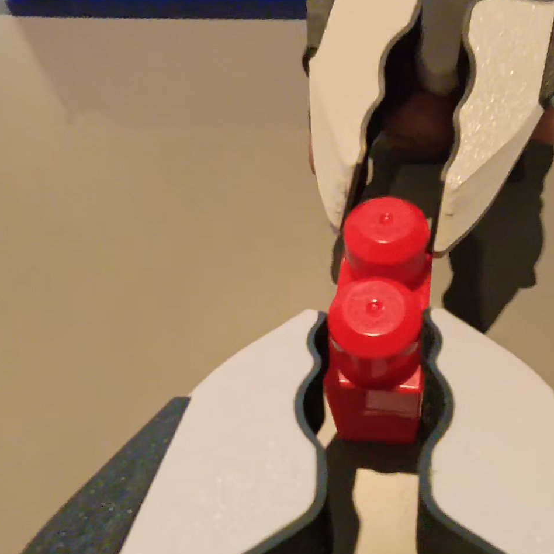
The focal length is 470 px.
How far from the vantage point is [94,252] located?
0.269 metres

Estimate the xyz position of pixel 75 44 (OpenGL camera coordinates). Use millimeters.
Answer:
(-126, 148, -386)

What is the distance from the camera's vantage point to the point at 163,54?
14.37 inches

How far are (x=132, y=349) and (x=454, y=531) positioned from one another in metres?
0.191

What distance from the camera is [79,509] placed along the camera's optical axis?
0.243 feet

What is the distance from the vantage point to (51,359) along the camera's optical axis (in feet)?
0.768

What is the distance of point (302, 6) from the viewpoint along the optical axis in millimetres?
377

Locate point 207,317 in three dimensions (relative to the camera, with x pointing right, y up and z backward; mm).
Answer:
(-30, -22, -232)

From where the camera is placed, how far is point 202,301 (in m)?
0.238

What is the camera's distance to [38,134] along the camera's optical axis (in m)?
0.333

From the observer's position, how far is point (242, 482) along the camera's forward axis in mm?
75

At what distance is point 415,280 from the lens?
0.148m

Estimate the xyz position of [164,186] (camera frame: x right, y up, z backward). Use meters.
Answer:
(-0.056, 0.045, -0.290)
